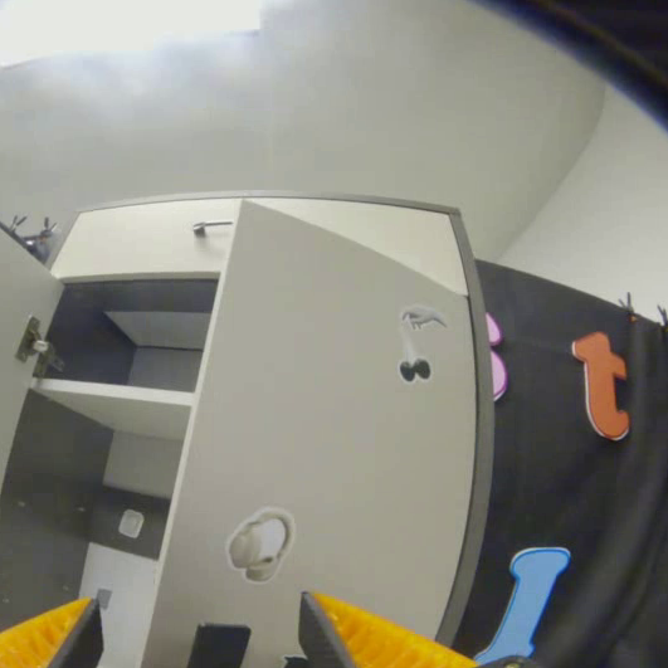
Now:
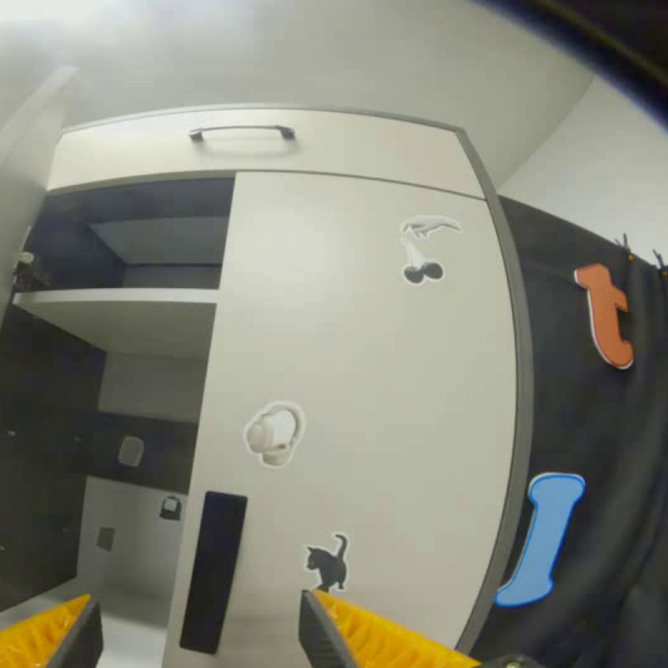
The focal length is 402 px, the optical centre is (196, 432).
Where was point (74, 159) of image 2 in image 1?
[86, 247]
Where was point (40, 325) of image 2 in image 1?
[55, 407]
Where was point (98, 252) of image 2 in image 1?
[110, 334]
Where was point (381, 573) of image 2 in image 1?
hidden
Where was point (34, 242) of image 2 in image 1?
[52, 329]
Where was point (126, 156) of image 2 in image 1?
[135, 249]
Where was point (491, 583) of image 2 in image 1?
hidden
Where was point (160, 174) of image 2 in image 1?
[165, 272]
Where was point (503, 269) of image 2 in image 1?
[481, 366]
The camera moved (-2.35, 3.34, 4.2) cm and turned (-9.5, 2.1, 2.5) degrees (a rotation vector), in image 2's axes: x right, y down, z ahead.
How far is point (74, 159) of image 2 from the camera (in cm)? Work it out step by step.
In image 1: (86, 247)
Lens distortion: too large to triangulate
Depth ≈ 37.2 cm
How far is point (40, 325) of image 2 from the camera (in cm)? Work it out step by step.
In image 1: (55, 407)
Lens distortion: too large to triangulate
Depth ≈ 45.6 cm
